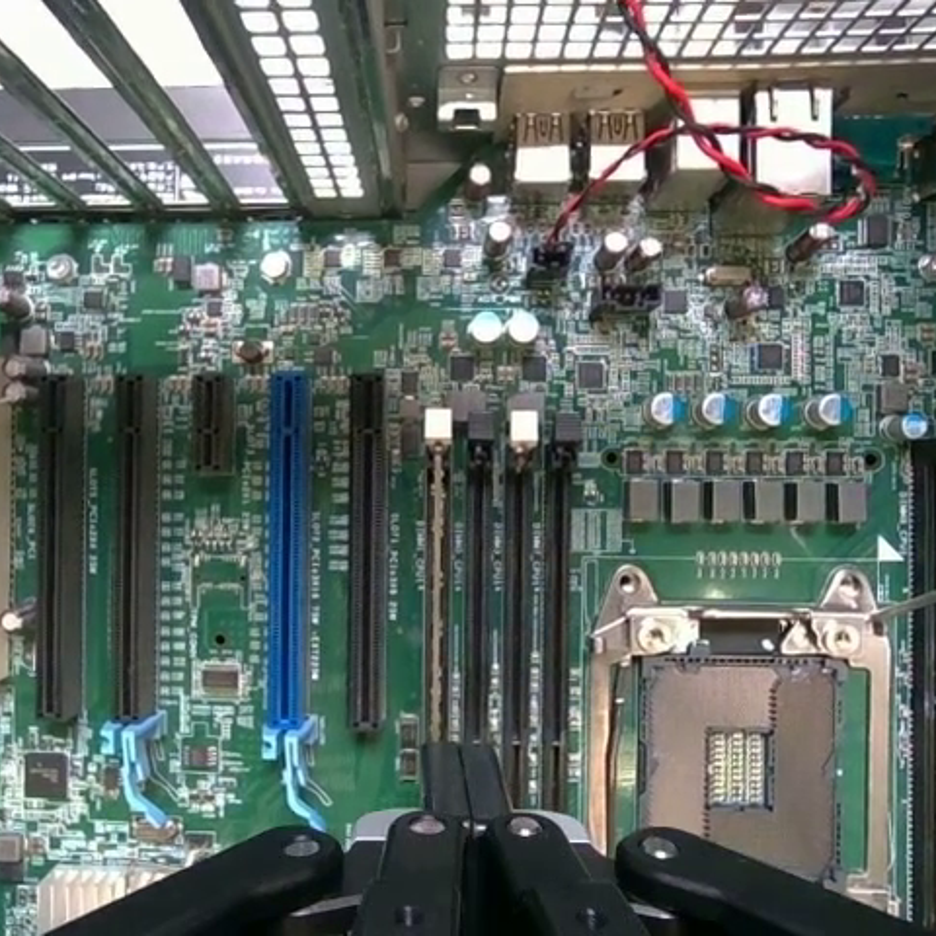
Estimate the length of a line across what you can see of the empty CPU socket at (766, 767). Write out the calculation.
Actual span ≈ 4.8 cm
Edge pixels: (647, 764), (834, 769)
Apparent span = √((834 - 647)² + (769 - 764)²) = 187 px
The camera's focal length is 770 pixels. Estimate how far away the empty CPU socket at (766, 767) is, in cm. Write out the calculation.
Distance from the camera = focal length · actual span / apparent span = 770 · 4.8 / 187 = 19.8 cm
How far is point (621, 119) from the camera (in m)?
0.18
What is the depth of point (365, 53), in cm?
12.8
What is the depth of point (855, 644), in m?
0.19
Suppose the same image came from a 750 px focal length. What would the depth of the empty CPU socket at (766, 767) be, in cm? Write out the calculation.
Distance from the camera = focal length · actual span / apparent span = 750 · 4.8 / 187 = 19.3 cm
